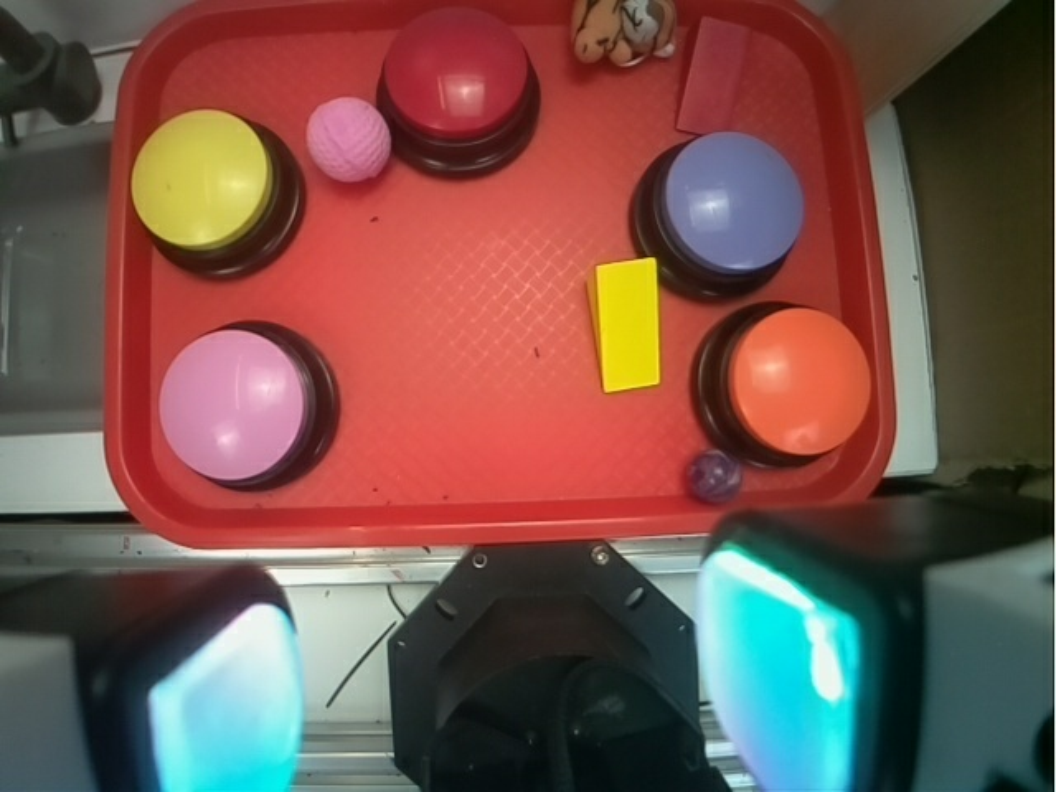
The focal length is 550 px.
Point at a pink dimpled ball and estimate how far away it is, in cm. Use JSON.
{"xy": [348, 139], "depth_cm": 25.9}
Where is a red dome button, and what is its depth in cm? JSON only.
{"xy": [457, 80], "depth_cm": 25.8}
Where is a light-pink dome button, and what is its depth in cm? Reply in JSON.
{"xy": [241, 405], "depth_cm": 24.3}
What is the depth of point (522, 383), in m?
0.286
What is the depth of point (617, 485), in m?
0.285
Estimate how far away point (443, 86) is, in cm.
25.9
